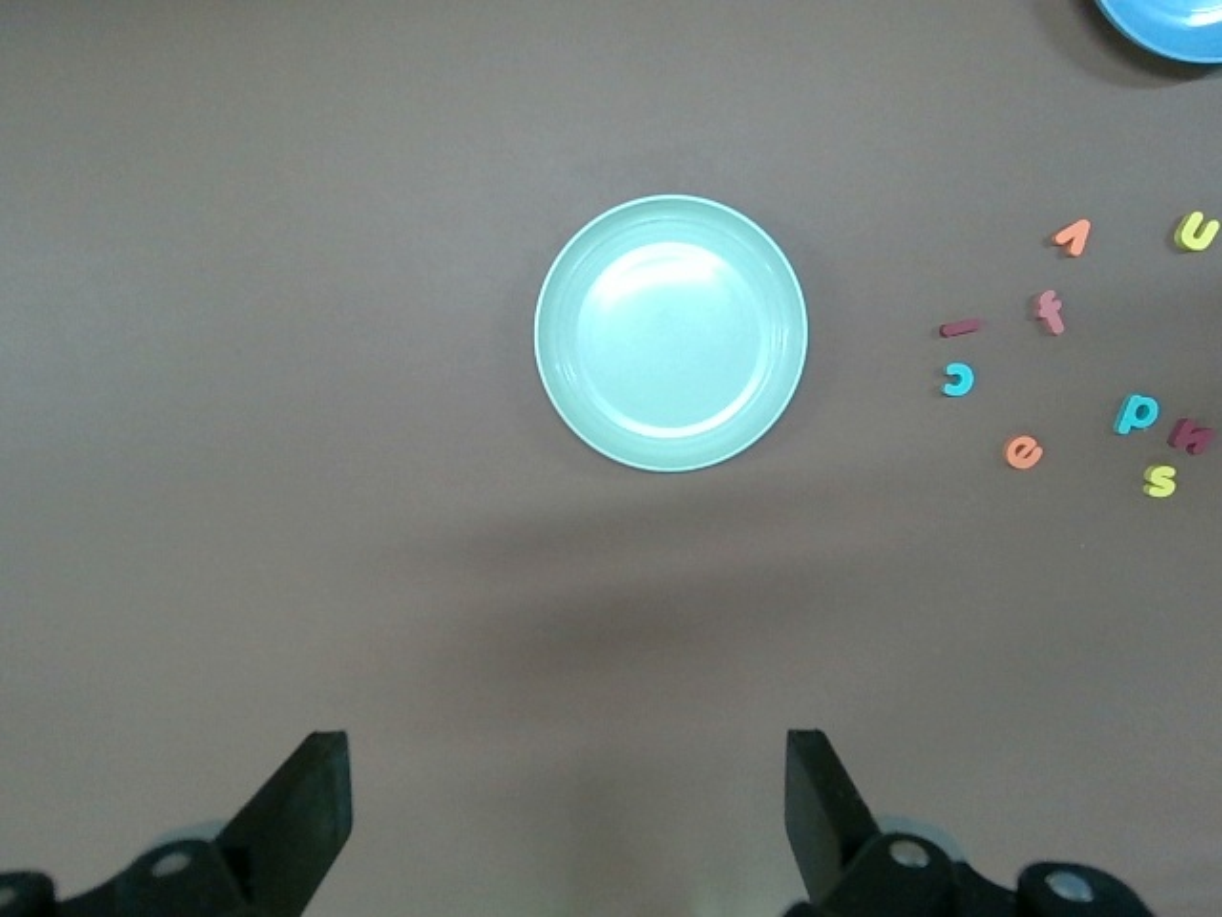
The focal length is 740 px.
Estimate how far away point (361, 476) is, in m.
0.580
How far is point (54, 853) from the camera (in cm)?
64.0
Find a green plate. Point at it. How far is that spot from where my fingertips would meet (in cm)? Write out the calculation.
Where the fingertips would meet: pixel (570, 746), depth ≈ 16.4 cm
Green plate: pixel (673, 310), depth ≈ 54.9 cm
Ahead = object depth - fingertip depth = 54.9 - 16.4 = 38.5 cm
Right of the fingertips ≈ 5.2 cm
Down from the fingertips ≈ -17.8 cm
Straight-line distance = √(ahead² + right² + down²) = √(38.5² + 5.2² + (-17.8)²) = 42.7 cm
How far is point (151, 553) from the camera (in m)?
0.593
